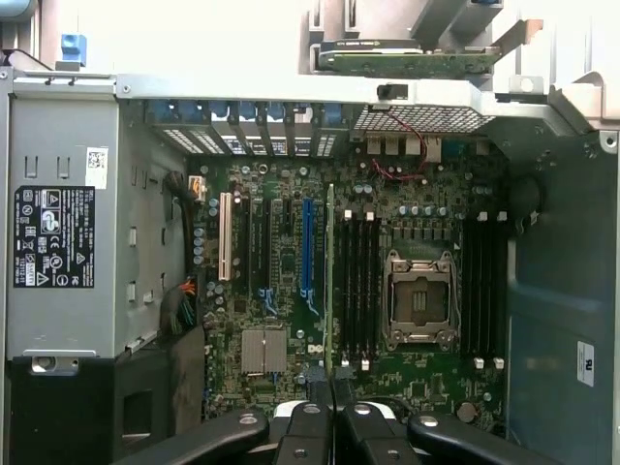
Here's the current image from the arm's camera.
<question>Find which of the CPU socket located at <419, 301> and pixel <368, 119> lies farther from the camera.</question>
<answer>The CPU socket located at <419, 301></answer>
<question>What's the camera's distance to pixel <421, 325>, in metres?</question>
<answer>0.39 m</answer>
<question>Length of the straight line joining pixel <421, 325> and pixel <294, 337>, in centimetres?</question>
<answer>13 cm</answer>
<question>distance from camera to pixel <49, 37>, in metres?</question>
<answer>0.40 m</answer>
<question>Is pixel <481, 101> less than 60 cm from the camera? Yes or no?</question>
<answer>Yes</answer>
